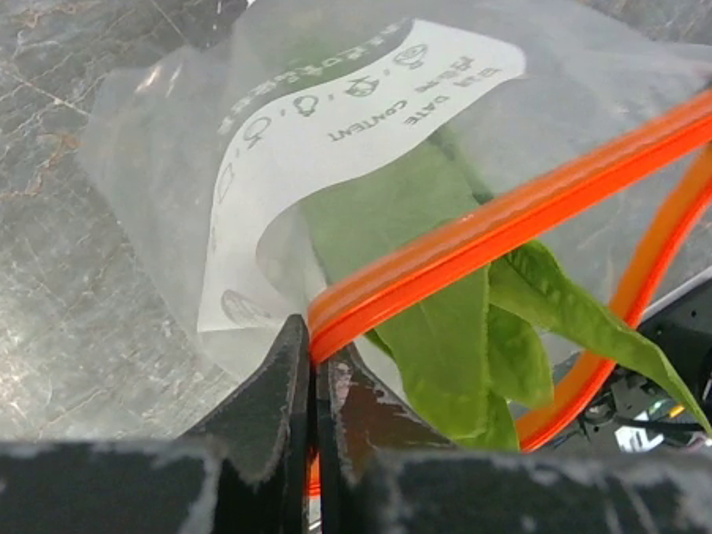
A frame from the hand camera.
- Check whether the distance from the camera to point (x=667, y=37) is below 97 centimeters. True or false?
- true
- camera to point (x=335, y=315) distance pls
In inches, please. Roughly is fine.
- about 5 inches
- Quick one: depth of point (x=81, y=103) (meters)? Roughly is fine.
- about 0.36 meters
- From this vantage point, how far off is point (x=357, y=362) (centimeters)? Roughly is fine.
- about 11 centimeters
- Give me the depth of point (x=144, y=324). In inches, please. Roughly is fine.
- about 15 inches
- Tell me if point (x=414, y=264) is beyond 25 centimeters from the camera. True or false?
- false
